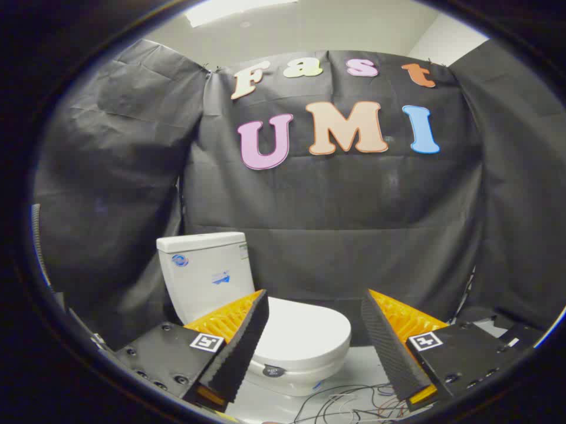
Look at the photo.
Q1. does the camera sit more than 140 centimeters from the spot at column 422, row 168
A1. No

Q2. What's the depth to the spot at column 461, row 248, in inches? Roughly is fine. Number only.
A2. 23

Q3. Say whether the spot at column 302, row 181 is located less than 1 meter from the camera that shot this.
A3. Yes

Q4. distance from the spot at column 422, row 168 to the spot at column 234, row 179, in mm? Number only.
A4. 884

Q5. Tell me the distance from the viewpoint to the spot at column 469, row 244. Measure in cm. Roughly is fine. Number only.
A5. 58

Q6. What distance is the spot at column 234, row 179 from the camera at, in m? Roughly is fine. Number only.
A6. 0.93

